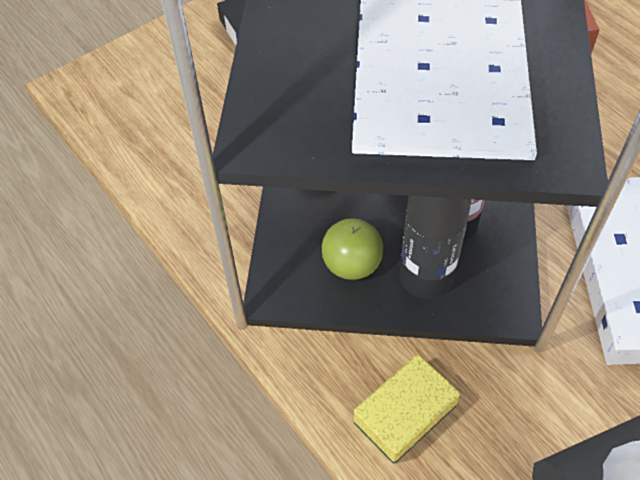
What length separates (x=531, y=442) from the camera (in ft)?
2.615

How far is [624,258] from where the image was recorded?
87.1 centimetres

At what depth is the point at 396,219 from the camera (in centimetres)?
93.1

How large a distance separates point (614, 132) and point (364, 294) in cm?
40.3

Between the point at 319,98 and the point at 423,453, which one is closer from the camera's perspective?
the point at 319,98

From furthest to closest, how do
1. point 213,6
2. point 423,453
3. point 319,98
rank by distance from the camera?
point 213,6 → point 423,453 → point 319,98

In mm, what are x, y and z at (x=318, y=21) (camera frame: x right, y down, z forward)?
(-1, -204, 752)

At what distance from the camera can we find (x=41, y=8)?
2138mm

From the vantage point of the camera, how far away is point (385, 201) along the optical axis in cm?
94.6

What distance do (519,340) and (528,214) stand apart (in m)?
0.163

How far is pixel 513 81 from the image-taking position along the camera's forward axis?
0.690 meters

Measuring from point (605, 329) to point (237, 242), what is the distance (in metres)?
0.415

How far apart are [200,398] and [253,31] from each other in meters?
0.928

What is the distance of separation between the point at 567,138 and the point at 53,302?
1243mm

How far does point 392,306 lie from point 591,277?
0.220 m

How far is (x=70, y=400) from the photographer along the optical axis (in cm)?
151.9

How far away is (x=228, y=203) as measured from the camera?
96.8 centimetres

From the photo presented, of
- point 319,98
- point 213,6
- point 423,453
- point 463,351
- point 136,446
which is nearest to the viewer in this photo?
point 319,98

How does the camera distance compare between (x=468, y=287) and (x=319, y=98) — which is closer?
(x=319, y=98)

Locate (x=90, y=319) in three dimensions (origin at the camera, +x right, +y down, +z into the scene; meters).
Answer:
(-0.460, 0.159, 1.615)

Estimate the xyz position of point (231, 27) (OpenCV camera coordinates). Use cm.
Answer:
(-12.1, -29.0, 110.0)

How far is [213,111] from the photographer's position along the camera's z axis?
1052 mm
